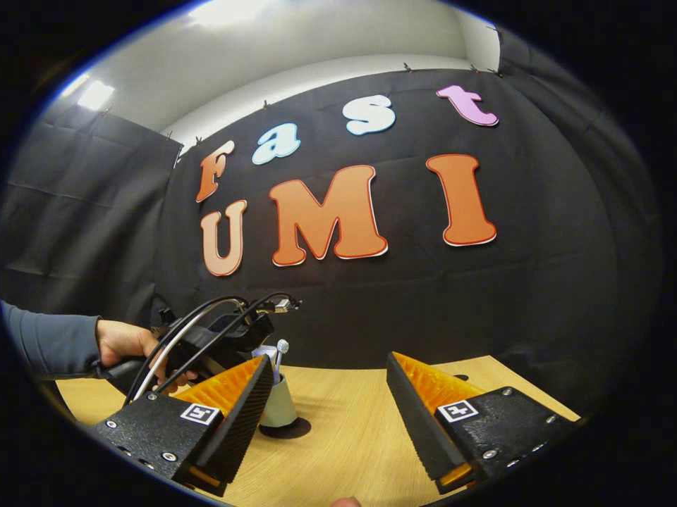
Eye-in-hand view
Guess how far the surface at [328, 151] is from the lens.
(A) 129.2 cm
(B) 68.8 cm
B

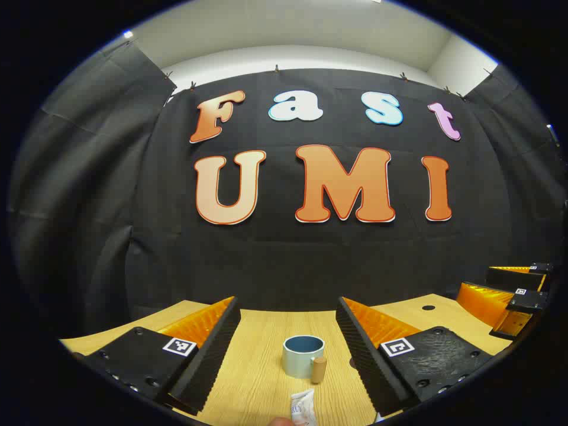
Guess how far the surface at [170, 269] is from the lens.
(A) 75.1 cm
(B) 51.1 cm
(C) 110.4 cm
A

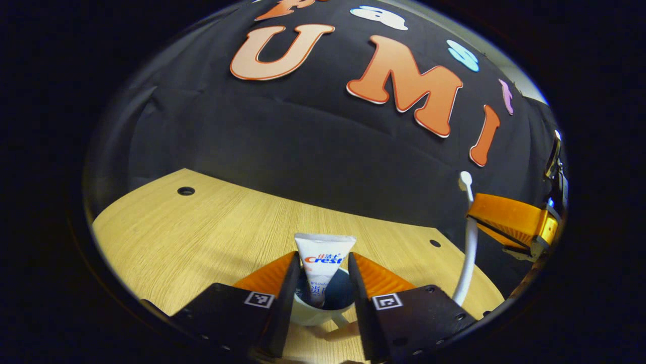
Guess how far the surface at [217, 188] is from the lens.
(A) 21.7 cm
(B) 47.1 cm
B

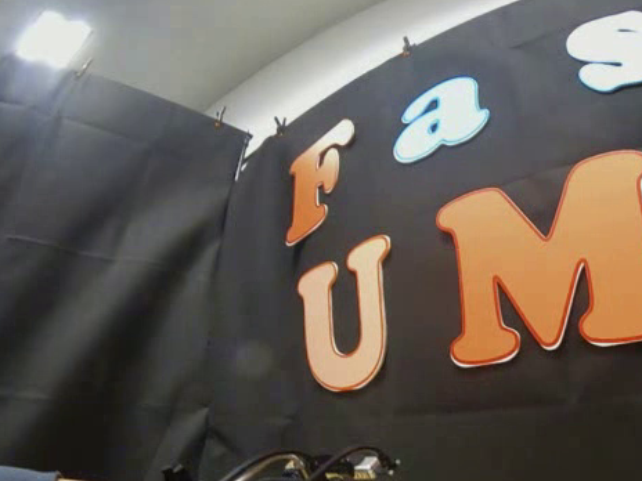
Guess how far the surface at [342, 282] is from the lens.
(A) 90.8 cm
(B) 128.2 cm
A

